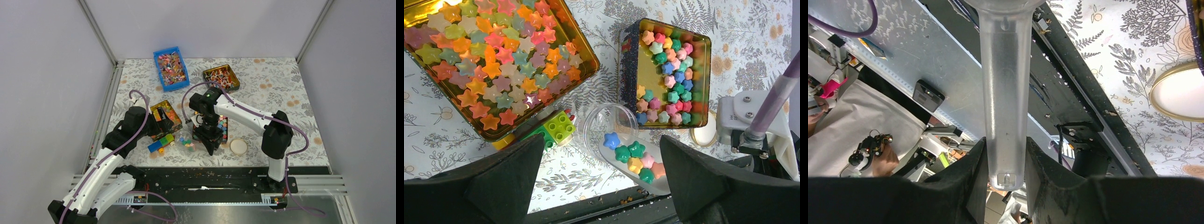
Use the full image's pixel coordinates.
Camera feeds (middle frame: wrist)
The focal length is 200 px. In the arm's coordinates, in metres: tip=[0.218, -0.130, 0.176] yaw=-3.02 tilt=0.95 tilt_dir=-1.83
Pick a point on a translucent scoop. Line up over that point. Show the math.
Translucent scoop: at (657, 182)
Where the gripper would land: (557, 127)
Gap right in the picture ≈ 0.109 m
Gap up in the picture ≈ -0.070 m
Picture right, in the arm's axes = (cos(yaw), sin(yaw)) = (cos(-3.02), sin(-3.02)) = (-0.993, -0.121)
Picture up, in the arm's axes = (-sin(yaw), cos(yaw)) = (0.121, -0.993)
Move = gap right × picture right + gap up × picture up = 0.109 × (-0.993, -0.121) + (-0.070) × (0.121, -0.993) = (-0.117, 0.056) m
Goal = tip + move = (0.218, -0.130) + (-0.117, 0.056) = (0.101, -0.074) m
Distance to move = √((-0.117)² + 0.056²) = 0.130 m
Lined up before the move (within 0.02 m)? 0.130 ≥ 0.02, so no
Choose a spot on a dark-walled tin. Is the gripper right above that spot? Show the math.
Dark-walled tin: at (627, 70)
Where the gripper would land: (557, 127)
Gap right in the picture ≈ 0.115 m
Gap up in the picture ≈ 0.085 m
Picture right, in the arm's axes = (cos(yaw), sin(yaw)) = (cos(-3.02), sin(-3.02)) = (-0.993, -0.121)
Picture up, in the arm's axes = (-sin(yaw), cos(yaw)) = (0.121, -0.993)
Move = gap right × picture right + gap up × picture up = 0.115 × (-0.993, -0.121) + 0.085 × (0.121, -0.993) = (-0.104, -0.098) m
Goal = tip + move = (0.218, -0.130) + (-0.104, -0.098) = (0.114, -0.228) m
Distance to move = √((-0.104)² + (-0.098)²) = 0.143 m
Lined up (within 0.02 m)? 0.143 ≥ 0.02, so no
